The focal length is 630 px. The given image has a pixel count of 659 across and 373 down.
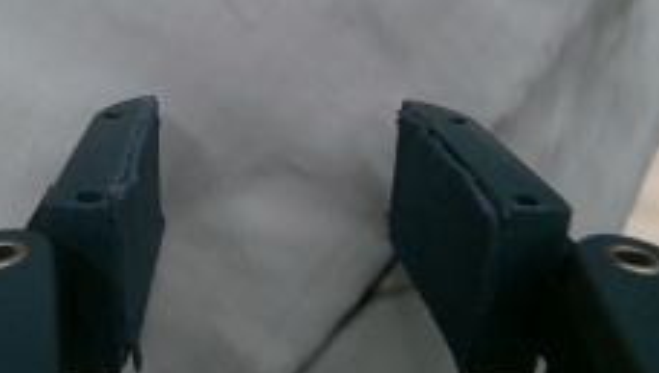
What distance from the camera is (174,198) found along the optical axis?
4.13 inches

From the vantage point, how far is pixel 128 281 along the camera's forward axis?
2.97 inches

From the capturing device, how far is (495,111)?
11.9 centimetres

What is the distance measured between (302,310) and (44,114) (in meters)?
0.058

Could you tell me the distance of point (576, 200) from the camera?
0.371 feet

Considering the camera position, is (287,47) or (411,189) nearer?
(411,189)

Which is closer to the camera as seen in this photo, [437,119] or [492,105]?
[437,119]

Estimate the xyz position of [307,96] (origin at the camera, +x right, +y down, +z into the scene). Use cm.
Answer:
(-0.4, -1.6, 11.5)

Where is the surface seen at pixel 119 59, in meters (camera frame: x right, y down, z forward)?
(-0.040, -0.024, 0.116)

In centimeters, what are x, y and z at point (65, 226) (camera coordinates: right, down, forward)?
(-3.0, 0.5, 6.9)

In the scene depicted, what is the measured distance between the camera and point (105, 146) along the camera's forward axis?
0.082 m

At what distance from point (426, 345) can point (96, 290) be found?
0.176ft

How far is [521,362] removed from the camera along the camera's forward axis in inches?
3.25

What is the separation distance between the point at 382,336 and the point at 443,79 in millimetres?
49

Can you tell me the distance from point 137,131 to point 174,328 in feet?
0.105

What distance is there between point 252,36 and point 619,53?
7.3 centimetres

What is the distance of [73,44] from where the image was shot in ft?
0.380

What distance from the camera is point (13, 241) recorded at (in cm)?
6.7

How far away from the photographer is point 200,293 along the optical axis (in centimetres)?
10.0

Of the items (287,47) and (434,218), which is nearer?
(434,218)

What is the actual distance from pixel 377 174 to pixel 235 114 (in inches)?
1.06
